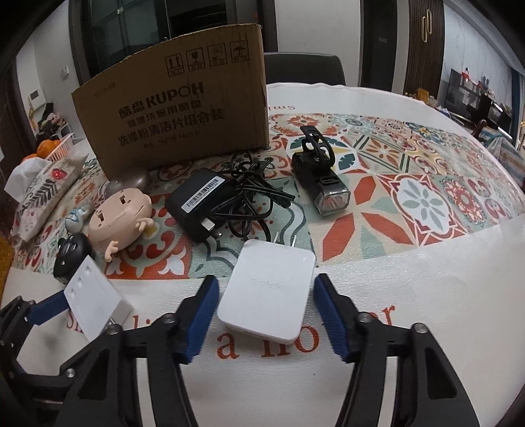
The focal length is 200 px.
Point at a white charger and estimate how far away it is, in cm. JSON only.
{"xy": [267, 295], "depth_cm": 9.8}
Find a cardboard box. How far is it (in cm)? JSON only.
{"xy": [173, 115], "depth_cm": 17.1}
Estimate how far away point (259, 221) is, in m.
0.15
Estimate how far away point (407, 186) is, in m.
0.18
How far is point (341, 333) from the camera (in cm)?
7.0
